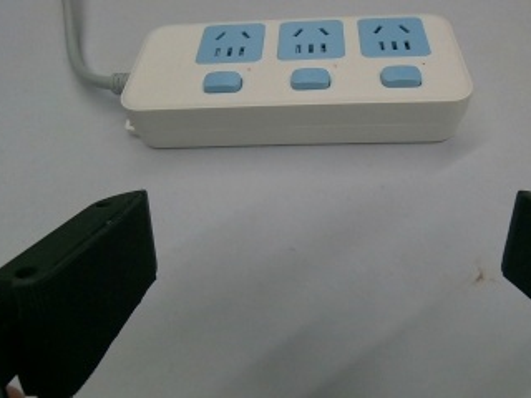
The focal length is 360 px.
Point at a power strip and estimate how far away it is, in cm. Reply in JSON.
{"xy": [339, 80], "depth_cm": 16.8}
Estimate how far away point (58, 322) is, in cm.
6.0
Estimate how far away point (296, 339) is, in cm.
13.4
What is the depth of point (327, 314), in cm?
13.9
